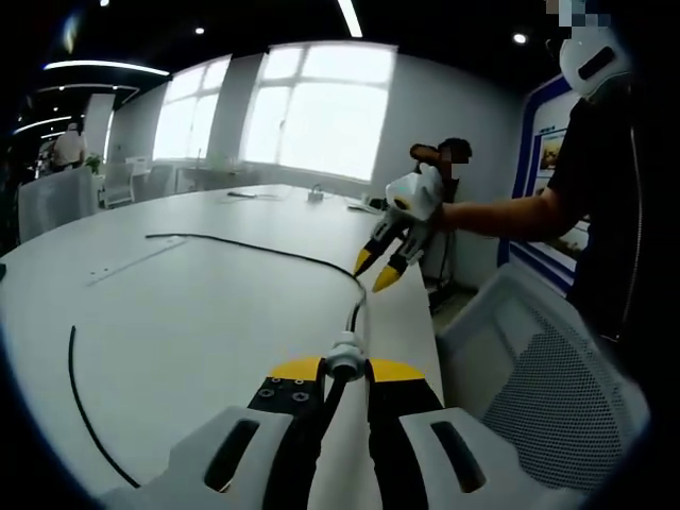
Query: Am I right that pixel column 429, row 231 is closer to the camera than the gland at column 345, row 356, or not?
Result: No
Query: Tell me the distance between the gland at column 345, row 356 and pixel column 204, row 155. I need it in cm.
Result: 363.7 cm
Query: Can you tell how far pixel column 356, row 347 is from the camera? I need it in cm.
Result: 11.9 cm
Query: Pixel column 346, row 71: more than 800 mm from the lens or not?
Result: Yes
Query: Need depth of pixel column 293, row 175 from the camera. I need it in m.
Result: 2.521 m
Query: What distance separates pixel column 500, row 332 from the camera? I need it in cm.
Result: 23.5 cm
